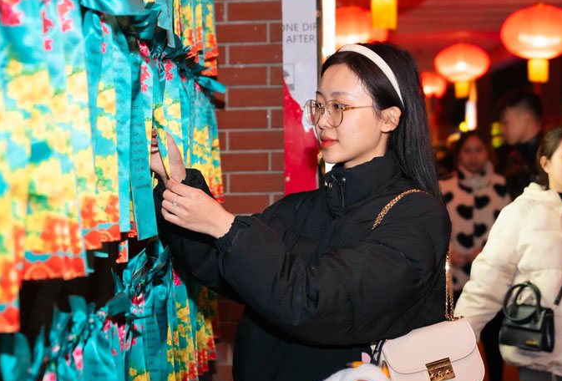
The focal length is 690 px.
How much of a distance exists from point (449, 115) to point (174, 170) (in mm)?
18342

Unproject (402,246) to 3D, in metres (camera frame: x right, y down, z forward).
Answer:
(0.28, 0.13, 1.61)

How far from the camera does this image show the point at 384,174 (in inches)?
72.7

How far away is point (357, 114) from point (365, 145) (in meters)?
0.09

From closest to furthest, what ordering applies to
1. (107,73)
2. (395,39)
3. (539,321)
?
(107,73) → (539,321) → (395,39)

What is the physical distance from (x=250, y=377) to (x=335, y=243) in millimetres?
422

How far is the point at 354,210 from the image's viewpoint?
5.93 ft

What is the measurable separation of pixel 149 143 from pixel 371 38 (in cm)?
573

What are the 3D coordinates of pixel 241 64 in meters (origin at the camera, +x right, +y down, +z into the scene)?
(-0.18, -0.56, 3.08)

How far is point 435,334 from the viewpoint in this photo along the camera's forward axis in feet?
5.85

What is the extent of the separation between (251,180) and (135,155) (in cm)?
155

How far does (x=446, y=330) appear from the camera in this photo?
181 centimetres

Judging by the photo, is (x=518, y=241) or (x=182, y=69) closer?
(x=182, y=69)

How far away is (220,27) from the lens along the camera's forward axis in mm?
3086

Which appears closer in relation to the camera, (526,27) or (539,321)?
(539,321)

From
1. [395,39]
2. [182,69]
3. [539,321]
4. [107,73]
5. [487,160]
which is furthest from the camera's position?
[395,39]

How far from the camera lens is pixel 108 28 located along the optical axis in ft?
4.42

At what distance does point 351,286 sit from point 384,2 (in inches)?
156

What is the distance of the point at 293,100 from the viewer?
3042 mm

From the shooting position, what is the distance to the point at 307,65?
3038 millimetres

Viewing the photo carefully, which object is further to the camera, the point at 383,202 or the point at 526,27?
the point at 526,27

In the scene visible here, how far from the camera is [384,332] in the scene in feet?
5.43

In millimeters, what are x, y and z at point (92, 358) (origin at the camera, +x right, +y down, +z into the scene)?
(-360, 319, 1288)
